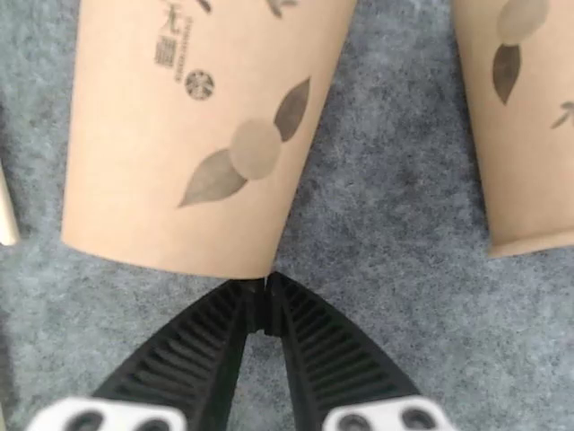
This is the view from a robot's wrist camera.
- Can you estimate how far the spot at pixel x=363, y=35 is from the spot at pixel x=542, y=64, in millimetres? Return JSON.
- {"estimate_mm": 66}
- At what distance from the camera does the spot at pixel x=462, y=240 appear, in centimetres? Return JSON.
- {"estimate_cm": 14.3}
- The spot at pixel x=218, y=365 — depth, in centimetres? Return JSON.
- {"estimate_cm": 8.7}
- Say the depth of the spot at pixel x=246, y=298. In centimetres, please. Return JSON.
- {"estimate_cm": 11.3}
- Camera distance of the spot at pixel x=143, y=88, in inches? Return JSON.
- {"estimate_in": 3.3}
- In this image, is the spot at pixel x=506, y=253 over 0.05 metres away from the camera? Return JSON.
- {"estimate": true}
